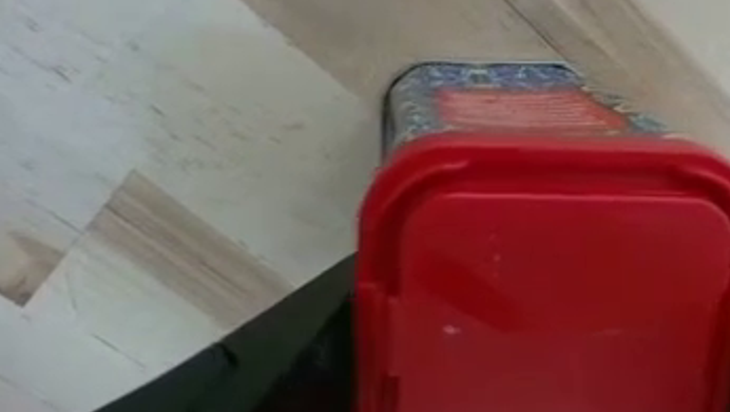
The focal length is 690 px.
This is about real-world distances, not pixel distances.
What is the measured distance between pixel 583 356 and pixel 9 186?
13.4 centimetres

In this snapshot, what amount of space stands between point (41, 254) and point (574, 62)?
12.7 centimetres

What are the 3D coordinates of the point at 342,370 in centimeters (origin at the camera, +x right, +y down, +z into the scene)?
(-0.2, 2.0, 8.6)

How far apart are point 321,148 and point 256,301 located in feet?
0.131

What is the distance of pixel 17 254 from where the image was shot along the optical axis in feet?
0.553

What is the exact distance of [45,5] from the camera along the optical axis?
151 mm

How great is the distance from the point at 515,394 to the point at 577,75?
8.7 cm

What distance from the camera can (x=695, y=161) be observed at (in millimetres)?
71

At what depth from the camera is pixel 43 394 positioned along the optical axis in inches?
7.06

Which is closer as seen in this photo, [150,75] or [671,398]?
[671,398]

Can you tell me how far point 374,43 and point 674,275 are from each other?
9.1 cm

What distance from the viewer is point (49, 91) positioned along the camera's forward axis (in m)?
0.156

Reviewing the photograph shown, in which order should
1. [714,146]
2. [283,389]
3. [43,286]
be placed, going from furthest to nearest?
[43,286]
[714,146]
[283,389]

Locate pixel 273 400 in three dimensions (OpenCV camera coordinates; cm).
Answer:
(-0.8, 1.8, 6.7)

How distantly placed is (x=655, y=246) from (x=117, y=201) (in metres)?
0.125

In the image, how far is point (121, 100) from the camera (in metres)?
0.156

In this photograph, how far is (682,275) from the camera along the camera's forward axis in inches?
2.92

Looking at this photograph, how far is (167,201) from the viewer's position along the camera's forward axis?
162mm

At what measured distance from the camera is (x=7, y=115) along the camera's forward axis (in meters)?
0.159

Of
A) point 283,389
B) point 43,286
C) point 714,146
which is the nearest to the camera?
point 283,389

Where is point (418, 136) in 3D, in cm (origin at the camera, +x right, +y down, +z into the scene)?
(0.7, -0.8, 8.1)

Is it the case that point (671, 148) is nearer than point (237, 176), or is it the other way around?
point (671, 148)

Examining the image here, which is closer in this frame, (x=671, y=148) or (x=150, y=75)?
(x=671, y=148)
